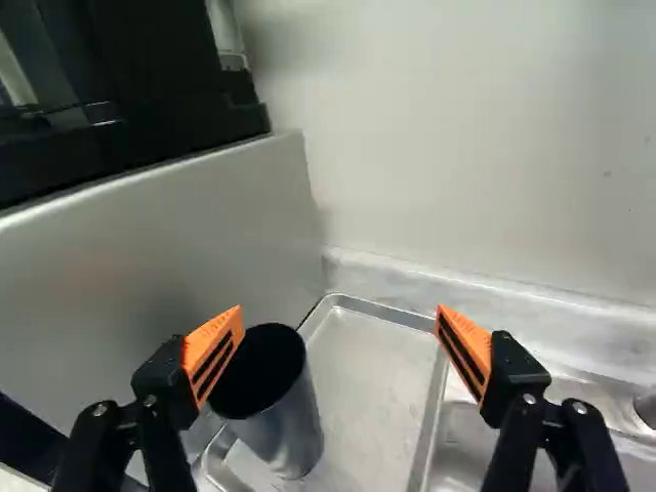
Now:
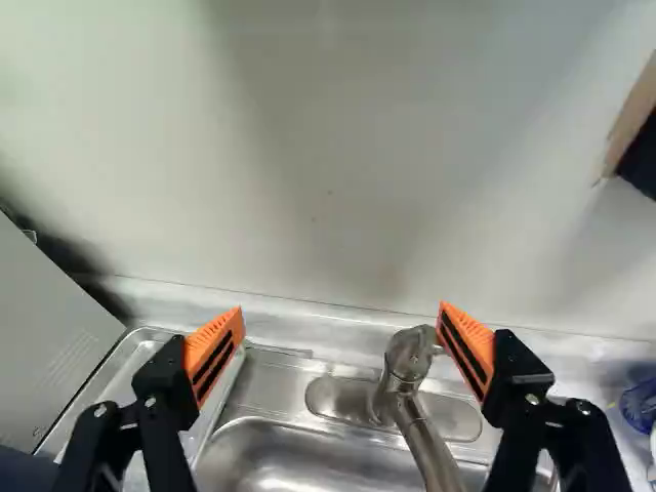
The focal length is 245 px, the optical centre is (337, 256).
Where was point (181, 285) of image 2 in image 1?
[386, 256]
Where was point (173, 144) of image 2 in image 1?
[485, 96]
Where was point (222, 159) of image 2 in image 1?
[533, 107]
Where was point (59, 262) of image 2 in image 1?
hidden
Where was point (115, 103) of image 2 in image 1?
[448, 60]
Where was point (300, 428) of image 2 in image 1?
hidden
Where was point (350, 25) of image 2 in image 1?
out of view
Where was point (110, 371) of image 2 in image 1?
[314, 325]
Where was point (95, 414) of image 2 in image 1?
on the gripper
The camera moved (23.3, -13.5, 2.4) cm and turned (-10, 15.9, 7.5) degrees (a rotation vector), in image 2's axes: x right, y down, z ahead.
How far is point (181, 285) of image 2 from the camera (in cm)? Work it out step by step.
Match in image 1: (386, 256)
Lens distortion: small
Corrected for the turn = (386, 256) rotated by (10, -15.9, -7.5) degrees = (314, 211)
Disparity in x = 314 - 181 = 133 px
Pixels from centre = 314 - 337 = -23 px
Depth = (focal length * move right - pixels from centre * move ahead) / disparity = (245 * 23.3 - (-23) * 2.4) / 133 = (5708.5 - (-55.2)) / 133 = 5763.7 / 133 = 43.3 cm
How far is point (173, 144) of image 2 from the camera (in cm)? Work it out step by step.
Match in image 1: (485, 96)
Lens distortion: small
Corrected for the turn = (485, 96) rotated by (10, -15.9, -7.5) degrees = (393, 36)
Disparity in x = 393 - 173 = 220 px
Pixels from centre = 393 - 337 = 56 px
Depth = (focal length * move right - pixels from centre * move ahead) / disparity = (245 * 23.3 - 56 * 2.4) / 220 = (5708.5 - 134.4) / 220 = 5574.1 / 220 = 25.3 cm
